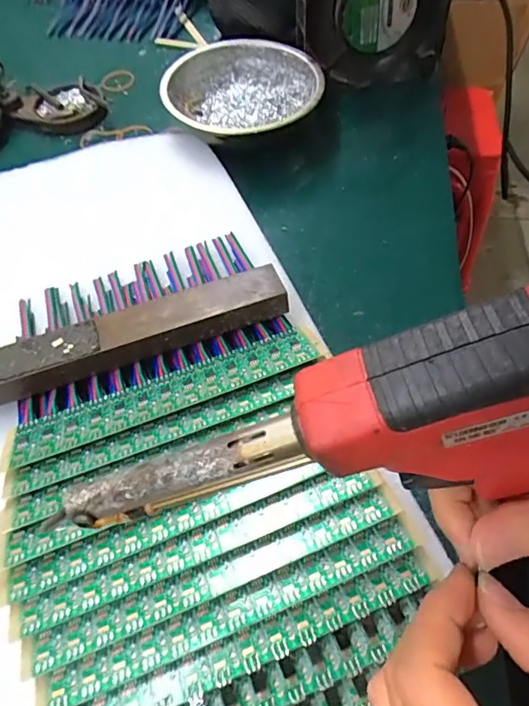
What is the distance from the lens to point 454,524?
171mm

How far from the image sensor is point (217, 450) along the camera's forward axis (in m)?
0.142

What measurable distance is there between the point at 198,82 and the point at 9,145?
0.594 feet

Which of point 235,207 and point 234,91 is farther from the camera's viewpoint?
point 234,91

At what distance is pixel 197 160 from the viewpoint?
1.230 ft

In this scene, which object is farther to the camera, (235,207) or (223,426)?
(235,207)

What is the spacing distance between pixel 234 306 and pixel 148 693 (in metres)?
0.177

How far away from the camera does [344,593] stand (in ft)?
0.658

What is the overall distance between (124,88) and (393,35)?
259mm

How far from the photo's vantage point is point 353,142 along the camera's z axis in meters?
0.400

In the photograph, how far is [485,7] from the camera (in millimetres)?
1089

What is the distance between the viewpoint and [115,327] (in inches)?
10.26

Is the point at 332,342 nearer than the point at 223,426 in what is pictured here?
No

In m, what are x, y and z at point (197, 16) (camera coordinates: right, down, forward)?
(-0.083, -0.417, 0.587)

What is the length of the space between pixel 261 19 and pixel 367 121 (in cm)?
15.4

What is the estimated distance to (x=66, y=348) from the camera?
0.253 m

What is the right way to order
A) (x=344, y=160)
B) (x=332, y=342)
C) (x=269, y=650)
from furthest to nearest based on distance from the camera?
(x=344, y=160)
(x=332, y=342)
(x=269, y=650)

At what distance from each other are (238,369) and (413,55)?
14.02 inches

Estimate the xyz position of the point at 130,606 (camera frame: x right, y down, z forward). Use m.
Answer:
(-0.056, 0.106, 0.198)

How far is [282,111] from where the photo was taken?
39.1cm

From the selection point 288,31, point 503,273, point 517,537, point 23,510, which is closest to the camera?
point 517,537

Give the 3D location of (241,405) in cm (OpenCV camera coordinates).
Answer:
(-1.1, 2.6, 23.4)

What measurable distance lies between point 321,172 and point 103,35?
0.349m
